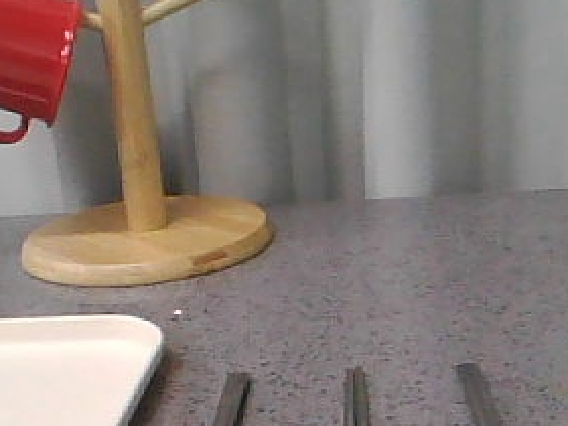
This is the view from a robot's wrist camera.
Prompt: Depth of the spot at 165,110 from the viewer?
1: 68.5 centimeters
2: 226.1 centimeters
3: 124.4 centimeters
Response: 1

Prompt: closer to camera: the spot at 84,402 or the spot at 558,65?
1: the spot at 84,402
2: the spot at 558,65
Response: 1

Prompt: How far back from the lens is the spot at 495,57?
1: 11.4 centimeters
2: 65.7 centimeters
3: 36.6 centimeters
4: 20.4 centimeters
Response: 2

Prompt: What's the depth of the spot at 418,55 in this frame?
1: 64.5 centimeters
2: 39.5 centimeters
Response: 1

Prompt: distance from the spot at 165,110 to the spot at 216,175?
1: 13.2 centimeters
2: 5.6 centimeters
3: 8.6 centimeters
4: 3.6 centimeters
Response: 2

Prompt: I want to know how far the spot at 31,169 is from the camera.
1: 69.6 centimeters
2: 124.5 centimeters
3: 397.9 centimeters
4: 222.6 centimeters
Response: 1

